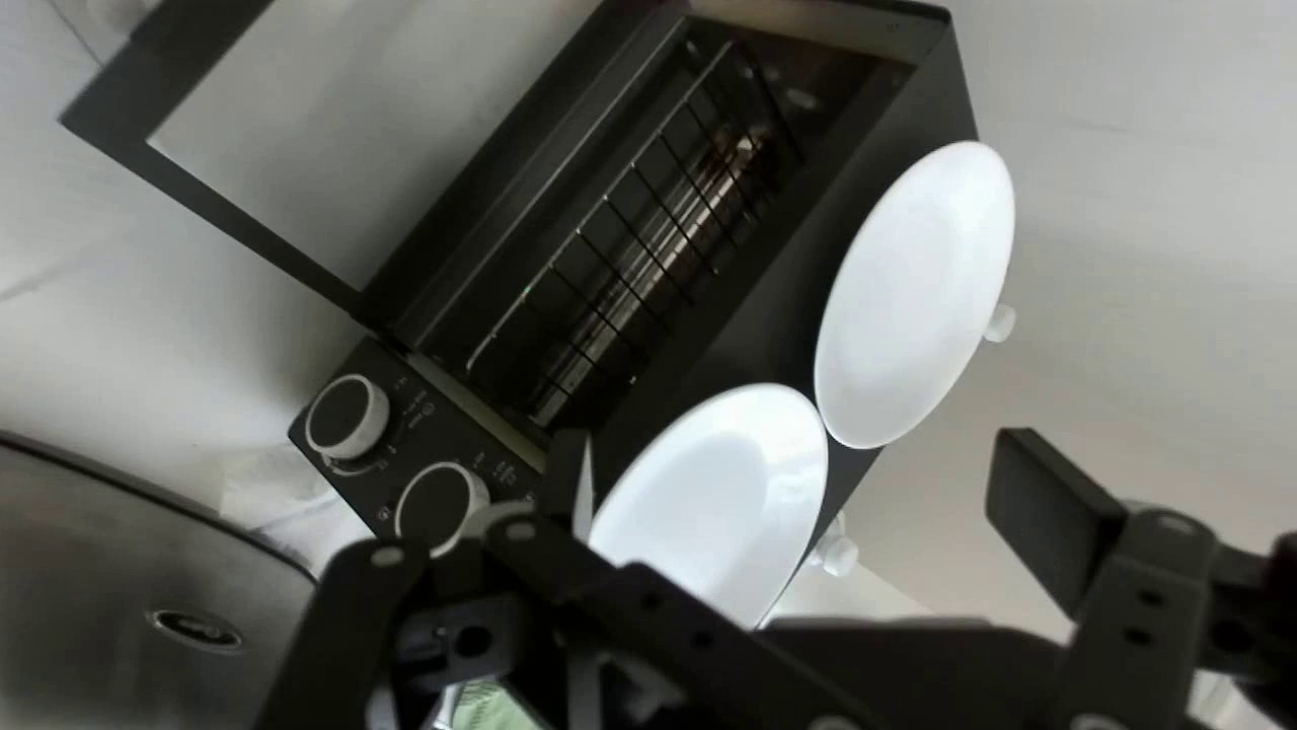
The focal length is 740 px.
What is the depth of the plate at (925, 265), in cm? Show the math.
Real size ~ 16.5 cm
Opposite edges: (837, 440), (992, 149)
Size in pixels = sqrt((992 - 837)**2 + (440 - 149)**2) = 330 px
Distance = focal length * real size / size in pixels = 740 * 16.5 / 330 = 37.0 cm
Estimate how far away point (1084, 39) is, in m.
0.827
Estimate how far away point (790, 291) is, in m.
0.339
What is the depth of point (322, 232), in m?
0.391
